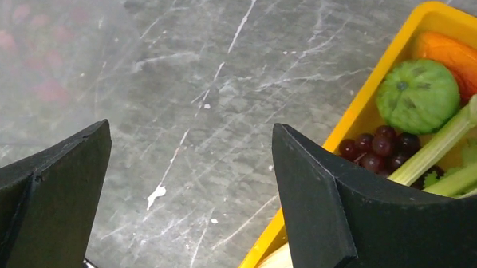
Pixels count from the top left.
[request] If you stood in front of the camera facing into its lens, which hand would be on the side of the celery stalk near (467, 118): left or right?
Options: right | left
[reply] left
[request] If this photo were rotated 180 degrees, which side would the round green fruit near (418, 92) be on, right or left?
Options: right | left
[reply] left
